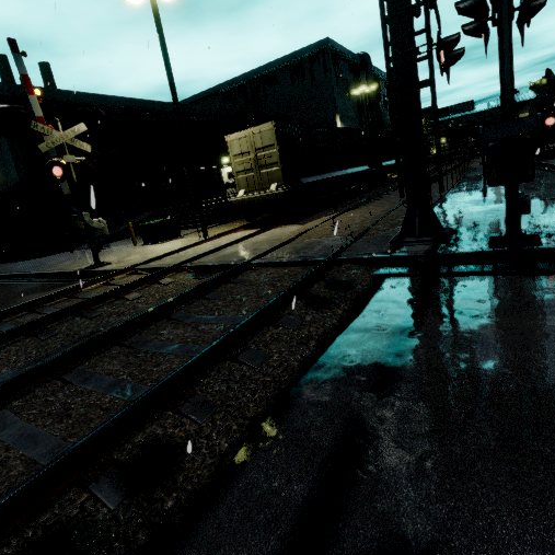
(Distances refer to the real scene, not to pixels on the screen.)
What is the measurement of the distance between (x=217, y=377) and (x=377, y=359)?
1695 mm

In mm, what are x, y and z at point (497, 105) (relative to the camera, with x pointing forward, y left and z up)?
(67850, -41568, 32777)

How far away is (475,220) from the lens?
27.7ft

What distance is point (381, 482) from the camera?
237cm

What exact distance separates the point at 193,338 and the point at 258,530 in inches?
119

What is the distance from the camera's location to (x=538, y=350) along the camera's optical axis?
11.5ft

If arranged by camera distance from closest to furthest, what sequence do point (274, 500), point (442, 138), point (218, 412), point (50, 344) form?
point (274, 500)
point (218, 412)
point (50, 344)
point (442, 138)

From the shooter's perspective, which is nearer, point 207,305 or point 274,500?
point 274,500

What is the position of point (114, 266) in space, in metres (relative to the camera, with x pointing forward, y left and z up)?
(11.82, 5.68, 0.39)

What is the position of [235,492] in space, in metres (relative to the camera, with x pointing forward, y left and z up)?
(2.46, 0.29, -1.46)

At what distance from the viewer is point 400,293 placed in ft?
18.0

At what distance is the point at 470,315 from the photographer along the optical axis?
442 cm

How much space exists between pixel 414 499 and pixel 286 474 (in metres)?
0.82

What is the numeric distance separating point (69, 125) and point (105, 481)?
28.1 meters

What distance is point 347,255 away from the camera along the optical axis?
285 inches

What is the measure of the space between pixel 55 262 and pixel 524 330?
752 inches

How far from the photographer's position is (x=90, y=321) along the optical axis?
6696 mm

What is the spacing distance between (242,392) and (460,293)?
3438 millimetres

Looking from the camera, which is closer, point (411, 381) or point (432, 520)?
point (432, 520)

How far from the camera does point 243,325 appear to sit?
175 inches

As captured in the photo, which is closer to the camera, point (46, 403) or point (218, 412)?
point (218, 412)

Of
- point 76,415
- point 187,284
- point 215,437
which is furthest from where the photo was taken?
point 187,284

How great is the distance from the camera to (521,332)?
3.87 m
